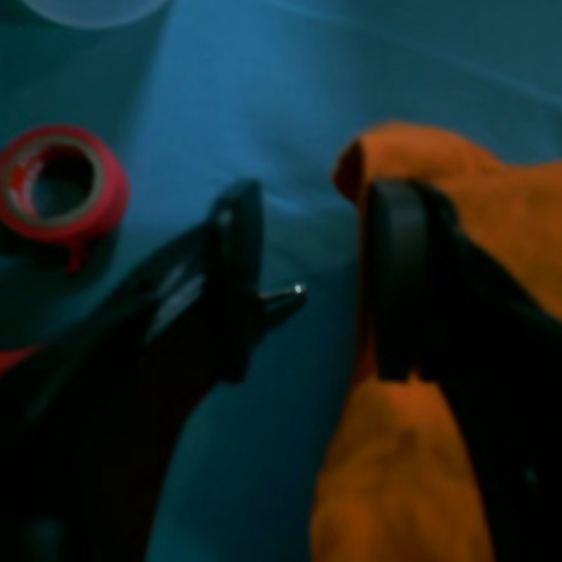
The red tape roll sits 19 centimeters from the camera.
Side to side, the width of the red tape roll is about 5 centimeters.
